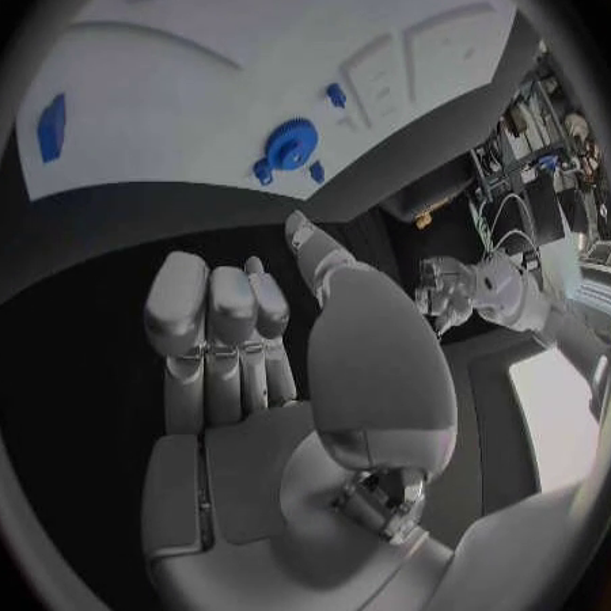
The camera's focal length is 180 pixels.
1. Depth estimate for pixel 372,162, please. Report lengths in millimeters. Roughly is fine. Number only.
302
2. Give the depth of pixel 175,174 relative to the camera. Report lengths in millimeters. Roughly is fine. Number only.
127
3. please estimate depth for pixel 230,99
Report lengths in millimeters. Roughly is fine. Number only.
95
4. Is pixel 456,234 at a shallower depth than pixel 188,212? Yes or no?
no
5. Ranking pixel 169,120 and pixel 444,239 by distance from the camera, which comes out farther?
pixel 444,239
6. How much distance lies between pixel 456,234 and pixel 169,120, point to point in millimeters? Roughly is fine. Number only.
3201
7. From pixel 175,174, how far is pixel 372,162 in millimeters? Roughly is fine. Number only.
331
